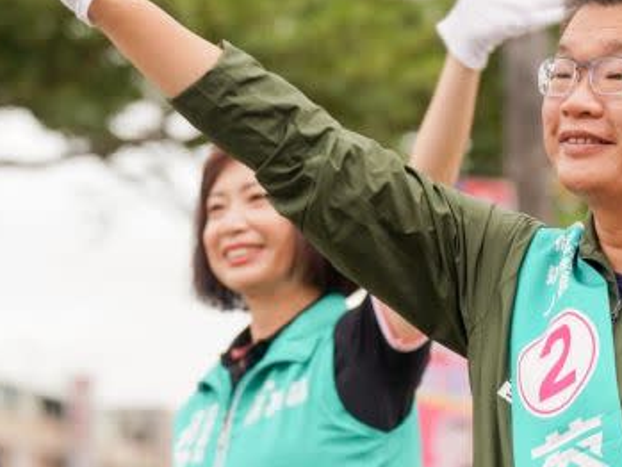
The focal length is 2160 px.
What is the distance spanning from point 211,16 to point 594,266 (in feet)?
48.8

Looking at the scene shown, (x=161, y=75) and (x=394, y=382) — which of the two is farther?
(x=394, y=382)

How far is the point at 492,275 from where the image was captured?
310 cm

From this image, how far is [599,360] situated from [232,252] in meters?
1.52

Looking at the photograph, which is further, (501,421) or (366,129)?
(366,129)

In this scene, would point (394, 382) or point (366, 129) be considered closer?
point (394, 382)

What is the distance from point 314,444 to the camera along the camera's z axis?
13.0ft

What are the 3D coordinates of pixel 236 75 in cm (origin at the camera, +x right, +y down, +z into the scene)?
(-10, -22, 297)

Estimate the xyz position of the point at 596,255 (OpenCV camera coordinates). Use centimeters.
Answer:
(40, 3, 298)

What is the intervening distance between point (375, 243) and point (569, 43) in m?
0.39

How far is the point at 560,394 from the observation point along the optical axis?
113 inches

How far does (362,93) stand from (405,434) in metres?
14.5

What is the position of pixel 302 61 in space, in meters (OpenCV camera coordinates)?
(-0.07, -1.44, 18.14)

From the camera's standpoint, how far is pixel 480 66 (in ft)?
12.5

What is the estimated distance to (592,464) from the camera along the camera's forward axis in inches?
110

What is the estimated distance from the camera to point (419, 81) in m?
18.9

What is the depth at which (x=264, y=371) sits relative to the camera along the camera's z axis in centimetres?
414

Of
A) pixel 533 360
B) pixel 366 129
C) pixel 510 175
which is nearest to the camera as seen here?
pixel 533 360

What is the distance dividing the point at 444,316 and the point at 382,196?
250 mm

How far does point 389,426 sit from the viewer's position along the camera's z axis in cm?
402

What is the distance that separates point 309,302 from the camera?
4.28 meters

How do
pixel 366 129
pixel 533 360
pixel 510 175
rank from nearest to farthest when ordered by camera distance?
pixel 533 360 < pixel 510 175 < pixel 366 129

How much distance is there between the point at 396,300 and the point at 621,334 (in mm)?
394
